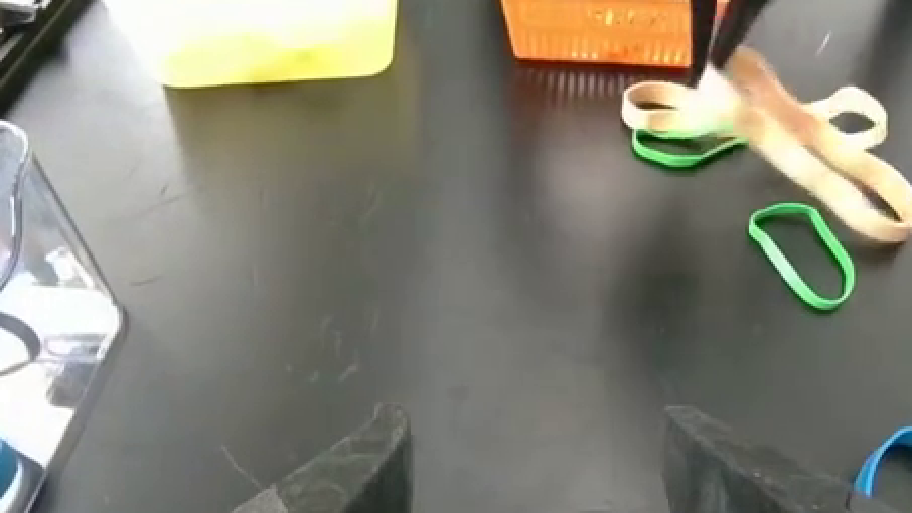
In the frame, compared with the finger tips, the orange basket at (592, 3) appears higher.
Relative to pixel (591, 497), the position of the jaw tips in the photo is higher.
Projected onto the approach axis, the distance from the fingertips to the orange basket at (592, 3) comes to 36.4 cm.
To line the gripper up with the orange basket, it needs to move 6.0 cm right.
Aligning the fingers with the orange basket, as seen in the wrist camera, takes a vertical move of 10.5 cm up.
